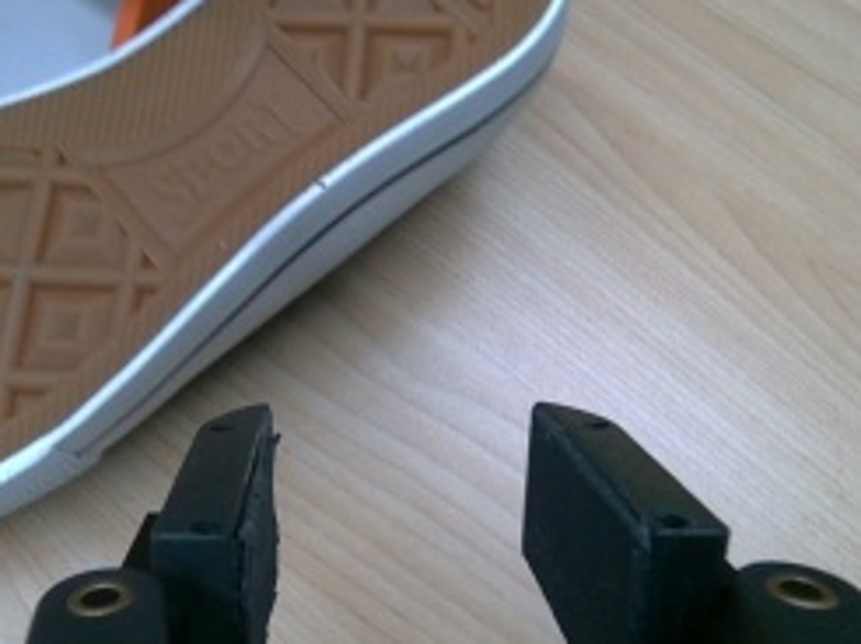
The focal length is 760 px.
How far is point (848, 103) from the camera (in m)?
0.263
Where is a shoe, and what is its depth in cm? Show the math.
Location: (8, 274)
Endpoints: (42, 89), (177, 382)
Apparent size = sqrt((177 - 42)^2 + (382 - 89)^2) = 323 px
Real size ≈ 7.7 cm
Depth = focal length * real size / apparent size = 760 * 7.7 / 323 = 18.1 cm
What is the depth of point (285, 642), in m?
0.204
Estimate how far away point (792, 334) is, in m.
0.237
